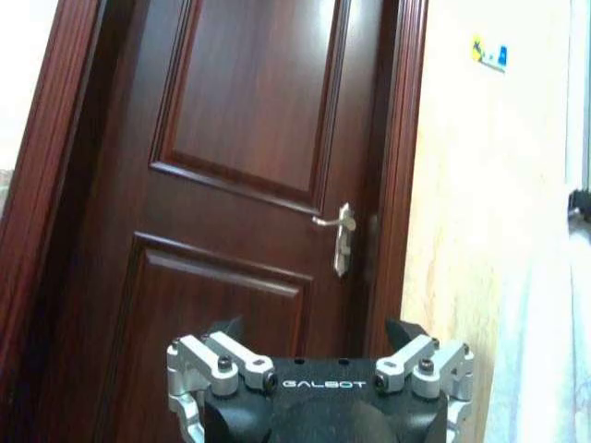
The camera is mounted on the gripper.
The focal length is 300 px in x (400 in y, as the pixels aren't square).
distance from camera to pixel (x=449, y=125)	815 mm
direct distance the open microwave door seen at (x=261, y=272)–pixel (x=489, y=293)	not in the image
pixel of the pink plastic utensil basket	no pink plastic utensil basket in this image
